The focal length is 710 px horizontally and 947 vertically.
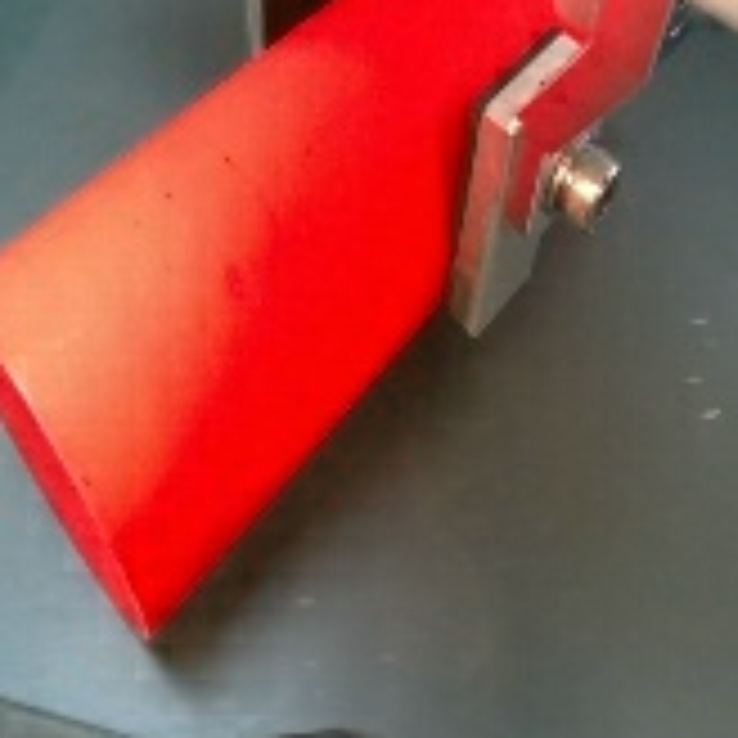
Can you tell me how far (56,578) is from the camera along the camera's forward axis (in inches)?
4.91

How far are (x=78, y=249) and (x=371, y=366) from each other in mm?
48

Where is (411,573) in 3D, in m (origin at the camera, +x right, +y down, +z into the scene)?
(0.008, 0.028, 0.132)

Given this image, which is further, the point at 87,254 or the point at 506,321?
the point at 506,321

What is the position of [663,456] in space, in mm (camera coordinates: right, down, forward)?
(61, 13, 149)

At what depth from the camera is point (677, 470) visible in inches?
5.81

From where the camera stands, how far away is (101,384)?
0.291ft

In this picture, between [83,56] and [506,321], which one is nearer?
[506,321]

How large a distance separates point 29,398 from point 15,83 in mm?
122

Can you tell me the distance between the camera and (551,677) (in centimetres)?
12.7

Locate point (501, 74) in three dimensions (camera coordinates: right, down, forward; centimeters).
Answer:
(2.3, -3.8, 12.1)

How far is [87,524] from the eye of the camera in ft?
0.318

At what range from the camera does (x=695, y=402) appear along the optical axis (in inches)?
6.12

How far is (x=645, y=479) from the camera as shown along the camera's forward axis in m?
0.146

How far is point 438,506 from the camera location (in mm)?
139

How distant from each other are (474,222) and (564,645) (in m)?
0.060

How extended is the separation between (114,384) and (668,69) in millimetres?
176

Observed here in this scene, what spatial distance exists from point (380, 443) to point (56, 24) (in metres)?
0.131

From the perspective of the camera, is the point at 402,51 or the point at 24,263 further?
the point at 402,51

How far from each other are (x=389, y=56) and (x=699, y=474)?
0.090 metres

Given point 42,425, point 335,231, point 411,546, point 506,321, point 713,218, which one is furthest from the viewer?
point 713,218

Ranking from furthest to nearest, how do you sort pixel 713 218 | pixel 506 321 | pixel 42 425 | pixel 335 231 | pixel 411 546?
1. pixel 713 218
2. pixel 506 321
3. pixel 411 546
4. pixel 335 231
5. pixel 42 425

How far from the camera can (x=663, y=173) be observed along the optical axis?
186mm
